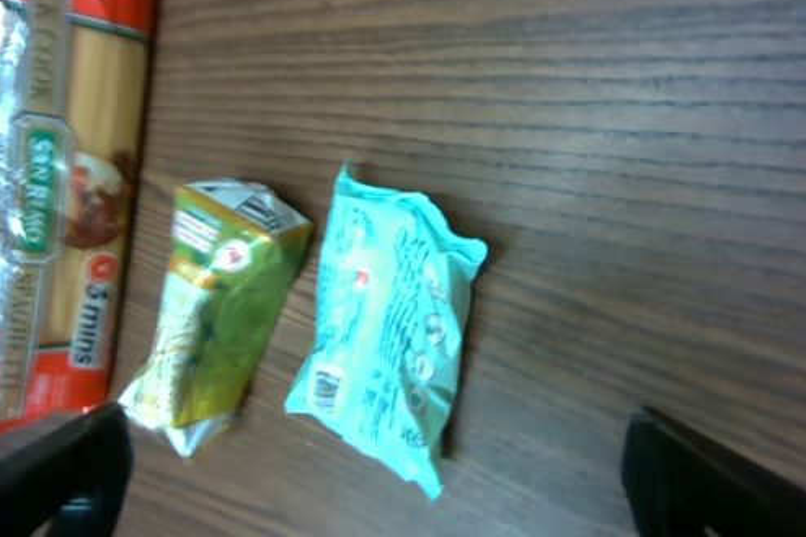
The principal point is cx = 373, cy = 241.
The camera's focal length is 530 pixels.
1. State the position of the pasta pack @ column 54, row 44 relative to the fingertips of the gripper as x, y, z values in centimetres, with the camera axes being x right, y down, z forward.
-16.0, -13.3, 16.9
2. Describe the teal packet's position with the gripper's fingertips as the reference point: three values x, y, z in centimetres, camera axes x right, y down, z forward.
0.1, 2.5, 13.3
